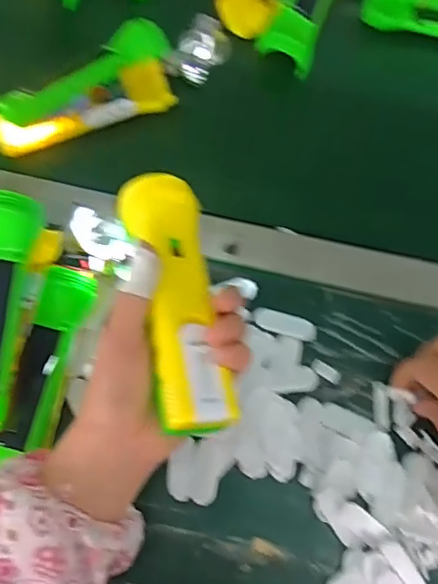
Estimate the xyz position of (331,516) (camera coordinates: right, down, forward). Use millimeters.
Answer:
(86, 172, 401)

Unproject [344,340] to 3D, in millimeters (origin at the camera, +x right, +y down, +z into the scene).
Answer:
(105, 42, 456)

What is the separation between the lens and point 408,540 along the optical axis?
0.40 m

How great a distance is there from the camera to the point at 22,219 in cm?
38.5

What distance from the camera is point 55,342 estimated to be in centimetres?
40.0

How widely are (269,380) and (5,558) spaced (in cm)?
23.1

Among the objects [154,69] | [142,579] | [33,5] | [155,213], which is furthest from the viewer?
[33,5]

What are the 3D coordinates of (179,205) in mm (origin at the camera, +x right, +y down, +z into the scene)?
(-26, -55, 355)

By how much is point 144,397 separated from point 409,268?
0.28 meters

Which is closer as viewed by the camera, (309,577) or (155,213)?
(155,213)

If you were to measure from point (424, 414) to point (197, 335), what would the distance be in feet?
0.72

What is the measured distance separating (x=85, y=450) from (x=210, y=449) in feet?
0.46

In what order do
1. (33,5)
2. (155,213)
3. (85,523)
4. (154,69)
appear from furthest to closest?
(33,5), (154,69), (155,213), (85,523)

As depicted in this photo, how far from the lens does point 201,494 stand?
405 millimetres

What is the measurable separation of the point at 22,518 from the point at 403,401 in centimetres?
30.3

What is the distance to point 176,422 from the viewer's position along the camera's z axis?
28.9 centimetres

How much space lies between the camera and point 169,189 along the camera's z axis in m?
0.35

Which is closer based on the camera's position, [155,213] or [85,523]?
[85,523]

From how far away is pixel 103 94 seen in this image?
19.58 inches

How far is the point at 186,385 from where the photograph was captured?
29.2 centimetres

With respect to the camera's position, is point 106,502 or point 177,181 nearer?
point 106,502

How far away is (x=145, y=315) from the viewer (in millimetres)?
314

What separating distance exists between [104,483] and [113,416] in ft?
0.14
